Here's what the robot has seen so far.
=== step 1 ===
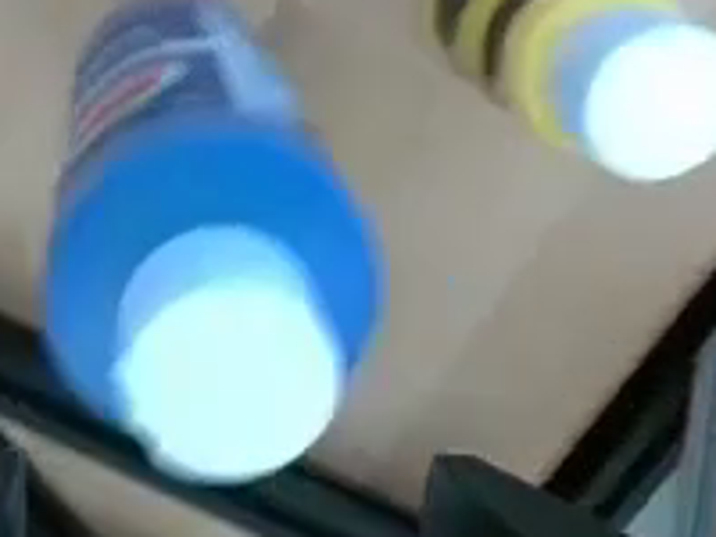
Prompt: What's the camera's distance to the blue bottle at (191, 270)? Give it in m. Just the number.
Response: 0.153

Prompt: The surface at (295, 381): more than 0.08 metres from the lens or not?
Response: yep

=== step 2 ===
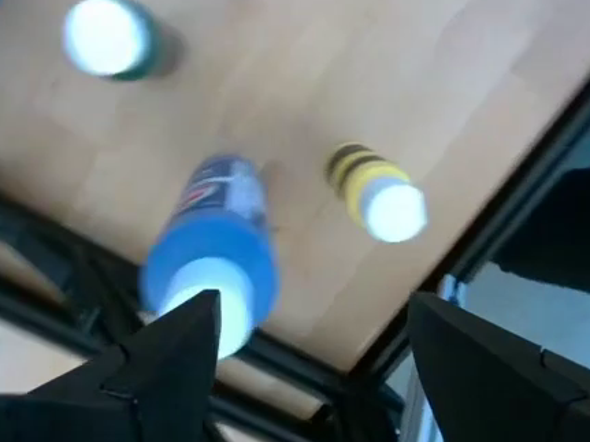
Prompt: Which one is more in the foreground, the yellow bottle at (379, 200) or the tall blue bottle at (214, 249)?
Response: tall blue bottle

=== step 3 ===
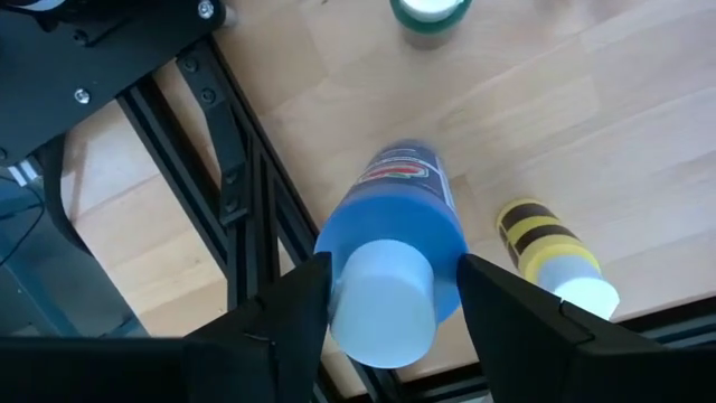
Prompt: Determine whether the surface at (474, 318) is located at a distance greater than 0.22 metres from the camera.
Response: nope

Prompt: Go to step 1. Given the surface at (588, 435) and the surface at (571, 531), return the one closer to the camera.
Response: surface at (571, 531)

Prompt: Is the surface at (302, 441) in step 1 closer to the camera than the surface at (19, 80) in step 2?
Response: yep

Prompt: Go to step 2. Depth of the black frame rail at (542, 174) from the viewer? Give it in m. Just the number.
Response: 0.307

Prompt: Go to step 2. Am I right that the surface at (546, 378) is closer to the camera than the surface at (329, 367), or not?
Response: yep

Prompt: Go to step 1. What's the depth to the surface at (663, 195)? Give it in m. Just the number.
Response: 0.332

